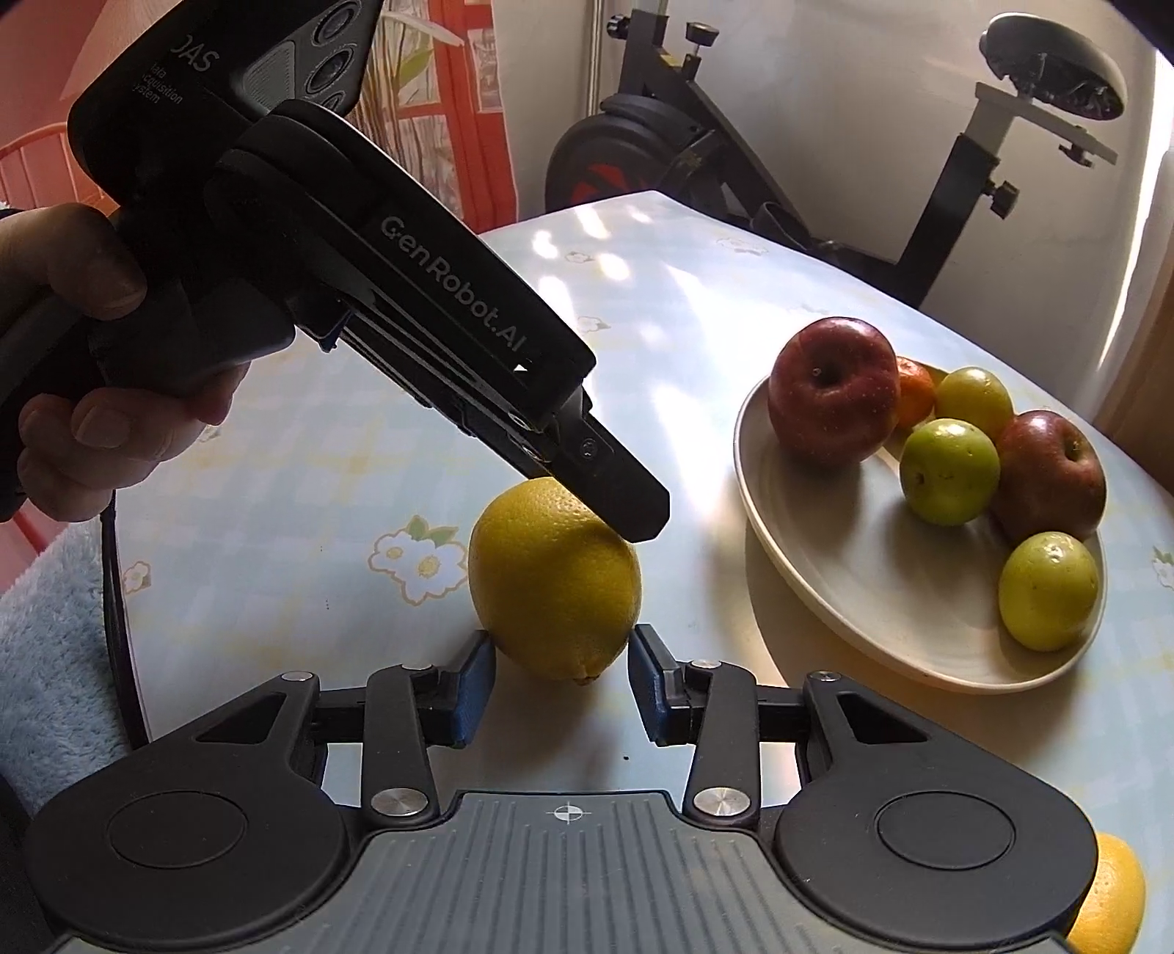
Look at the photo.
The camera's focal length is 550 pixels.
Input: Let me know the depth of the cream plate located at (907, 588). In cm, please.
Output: approximately 18.8 cm
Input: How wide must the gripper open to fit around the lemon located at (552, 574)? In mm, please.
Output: approximately 50 mm
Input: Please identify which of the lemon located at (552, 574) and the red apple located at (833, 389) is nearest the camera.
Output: the lemon
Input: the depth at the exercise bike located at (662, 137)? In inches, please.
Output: approximately 30.1 in
